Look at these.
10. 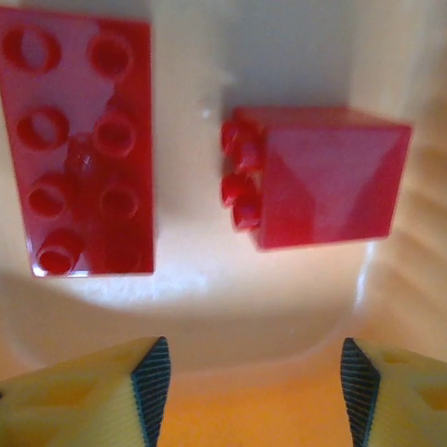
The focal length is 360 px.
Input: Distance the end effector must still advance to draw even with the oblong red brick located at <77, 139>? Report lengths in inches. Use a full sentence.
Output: The axial distance from the jaws to the oblong red brick located at <77, 139> is 0.6 inches.
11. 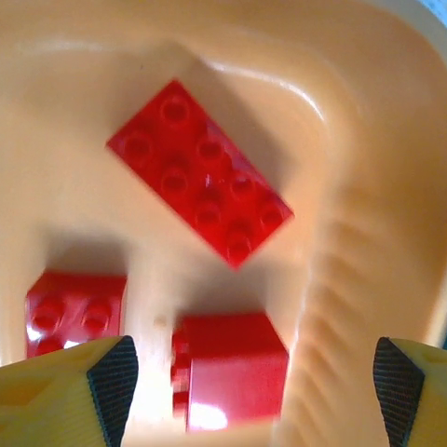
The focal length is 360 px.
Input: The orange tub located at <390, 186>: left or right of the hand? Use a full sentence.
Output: To line up with the orange tub located at <390, 186>, the gripper must shift right.
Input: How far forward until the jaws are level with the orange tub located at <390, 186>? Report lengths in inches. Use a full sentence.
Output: Projected onto the approach axis, the distance from the fingertips to the orange tub located at <390, 186> comes to 2.1 inches.
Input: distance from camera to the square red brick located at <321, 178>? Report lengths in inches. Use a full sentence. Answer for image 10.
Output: The square red brick located at <321, 178> sits 3.5 inches from the camera.
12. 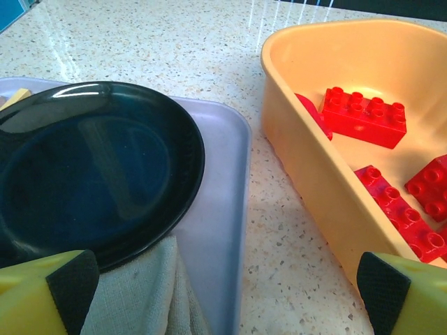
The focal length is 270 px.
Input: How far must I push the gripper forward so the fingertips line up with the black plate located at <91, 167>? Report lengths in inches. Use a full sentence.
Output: The fingertips would draw even with the black plate located at <91, 167> after a forward move of 3.4 inches.
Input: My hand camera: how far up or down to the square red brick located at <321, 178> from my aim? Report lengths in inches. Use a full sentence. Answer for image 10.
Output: The TCP, moving up or down in the tool frame to center on the square red brick located at <321, 178>, needs to go 1.7 inches up.
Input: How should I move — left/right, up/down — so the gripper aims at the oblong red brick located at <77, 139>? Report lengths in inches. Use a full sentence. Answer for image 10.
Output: The planar move that aligns the end effector with the oblong red brick located at <77, 139> is 1.6 inches to the left and 2.1 inches up.
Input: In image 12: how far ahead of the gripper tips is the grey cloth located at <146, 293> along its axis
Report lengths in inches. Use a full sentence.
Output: Projected onto the approach axis, the distance from the fingertips to the grey cloth located at <146, 293> comes to 0.6 inches.
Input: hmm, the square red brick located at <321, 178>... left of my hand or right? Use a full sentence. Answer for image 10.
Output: With the gripper as reference, the square red brick located at <321, 178> sits to the right.
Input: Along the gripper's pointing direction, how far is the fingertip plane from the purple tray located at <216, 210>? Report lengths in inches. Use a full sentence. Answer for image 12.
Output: For the fingertips to be even with the purple tray located at <216, 210>, the arm must advance 3.0 inches.
